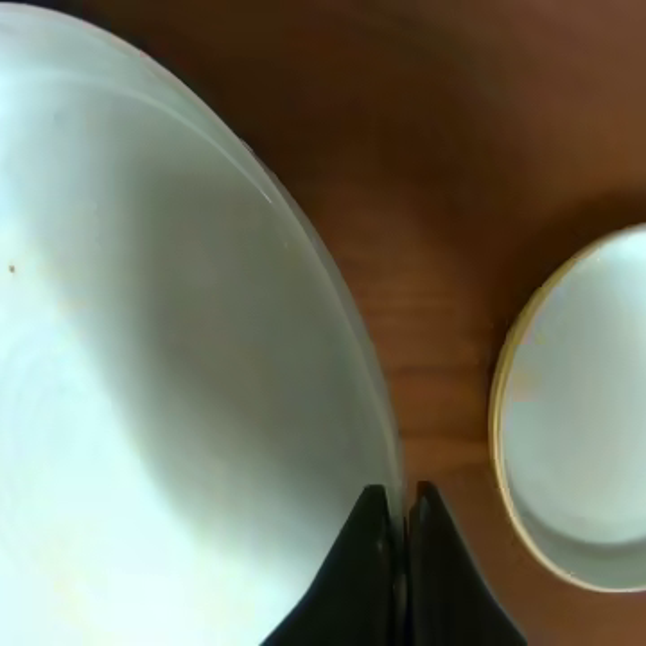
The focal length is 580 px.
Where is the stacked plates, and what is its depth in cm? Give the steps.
Location: (641, 431)
Opposite edges: (645, 223), (645, 591)
Apparent span = 591 - 223 = 368 px
Real span ≈ 19.2 cm
Depth = focal length * real span / apparent span = 580 * 19.2 / 368 = 30.3 cm
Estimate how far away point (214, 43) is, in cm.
22.7
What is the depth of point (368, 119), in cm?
25.2
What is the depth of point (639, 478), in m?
0.32
